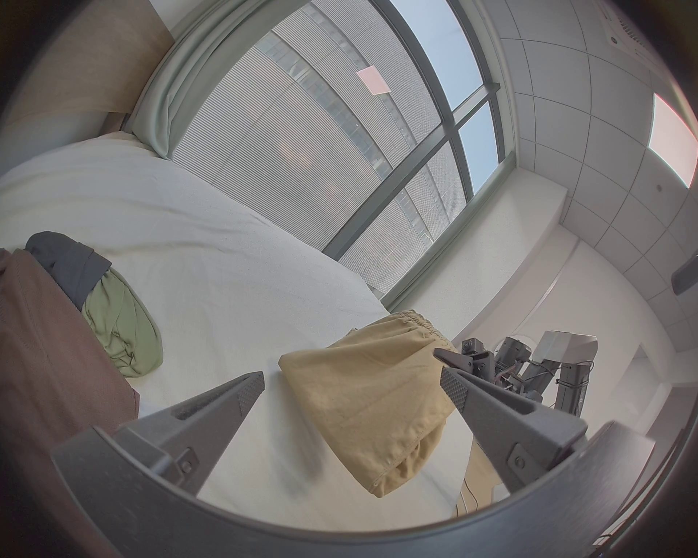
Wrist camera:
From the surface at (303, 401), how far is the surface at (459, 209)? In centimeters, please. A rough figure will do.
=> I'd say 251 cm.
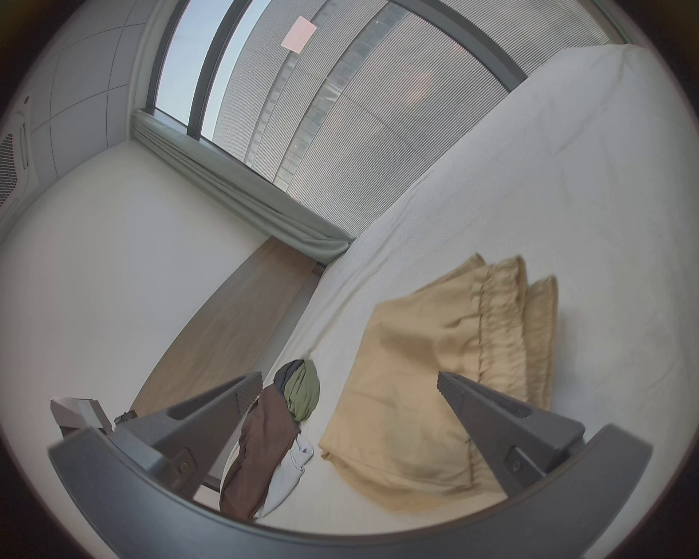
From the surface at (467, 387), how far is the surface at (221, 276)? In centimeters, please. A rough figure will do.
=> I'd say 122 cm.
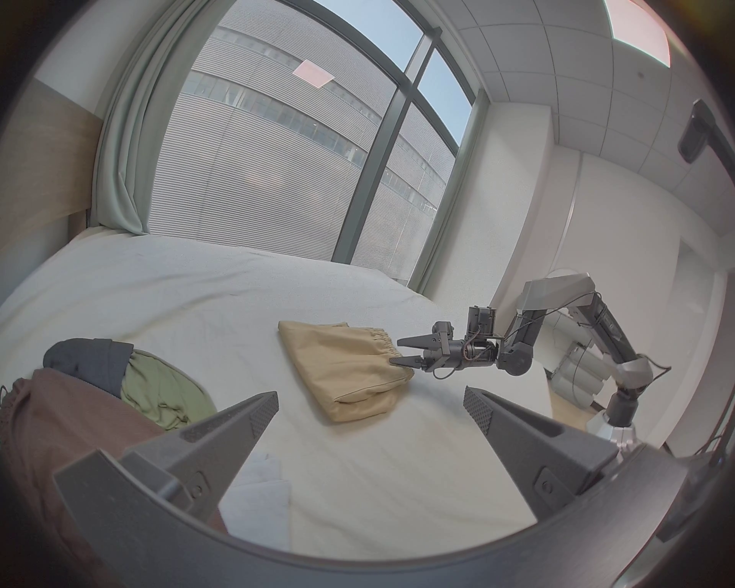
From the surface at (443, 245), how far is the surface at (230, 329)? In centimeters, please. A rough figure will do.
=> I'd say 214 cm.
